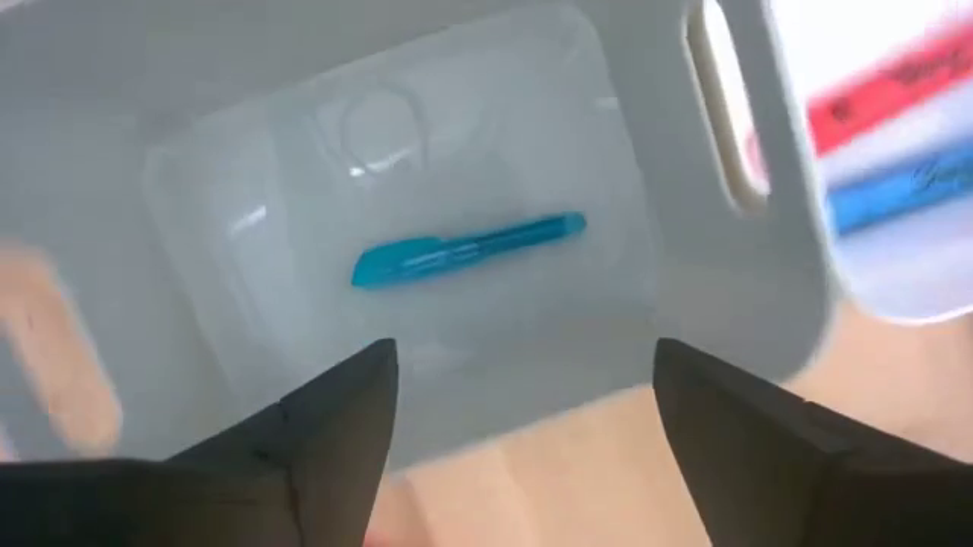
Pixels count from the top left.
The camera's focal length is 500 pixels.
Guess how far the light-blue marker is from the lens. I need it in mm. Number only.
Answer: 185
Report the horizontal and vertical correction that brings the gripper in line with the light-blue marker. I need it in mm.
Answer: 19 to the left; 0 up
